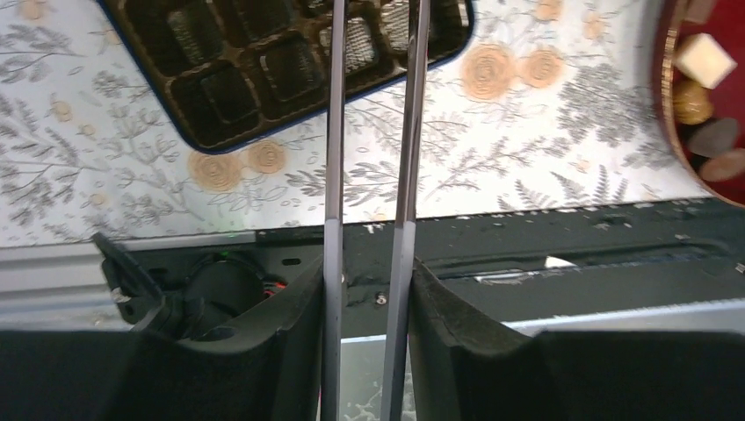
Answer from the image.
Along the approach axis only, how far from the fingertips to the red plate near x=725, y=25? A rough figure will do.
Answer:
about 19 centimeters
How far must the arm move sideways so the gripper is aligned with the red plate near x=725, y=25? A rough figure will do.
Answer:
right: 25 centimeters
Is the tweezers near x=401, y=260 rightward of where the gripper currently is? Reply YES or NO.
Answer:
YES
